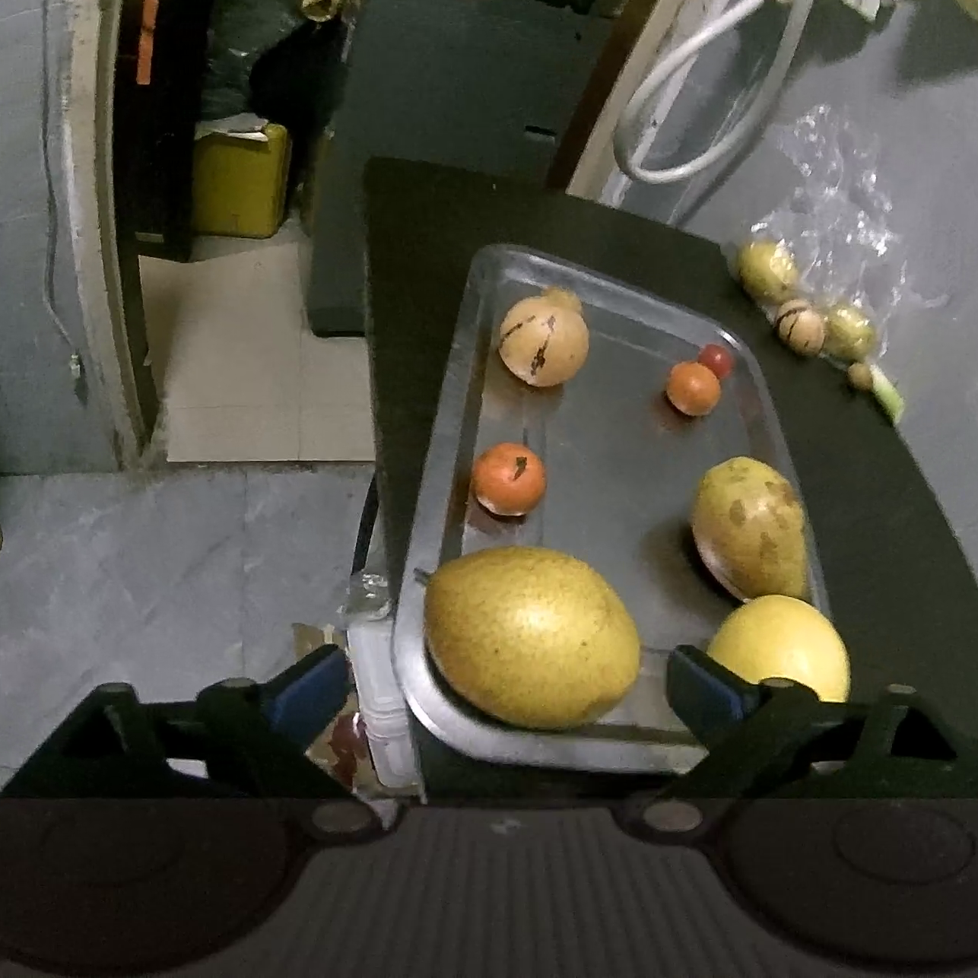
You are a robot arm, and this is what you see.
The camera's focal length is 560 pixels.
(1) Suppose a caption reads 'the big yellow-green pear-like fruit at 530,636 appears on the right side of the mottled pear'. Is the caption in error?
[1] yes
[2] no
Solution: 1
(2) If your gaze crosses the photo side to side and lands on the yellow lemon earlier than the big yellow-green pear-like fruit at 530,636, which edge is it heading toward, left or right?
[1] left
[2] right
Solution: 1
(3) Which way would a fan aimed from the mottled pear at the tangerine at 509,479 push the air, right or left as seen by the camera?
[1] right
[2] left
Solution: 2
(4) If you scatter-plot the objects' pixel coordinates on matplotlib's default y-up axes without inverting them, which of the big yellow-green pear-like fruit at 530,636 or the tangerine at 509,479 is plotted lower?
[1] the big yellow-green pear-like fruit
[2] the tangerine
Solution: 2
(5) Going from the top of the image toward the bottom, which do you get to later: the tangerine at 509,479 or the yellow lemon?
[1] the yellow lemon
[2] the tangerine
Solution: 1
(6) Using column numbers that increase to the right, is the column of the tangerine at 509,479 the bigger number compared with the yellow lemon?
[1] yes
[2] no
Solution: 2
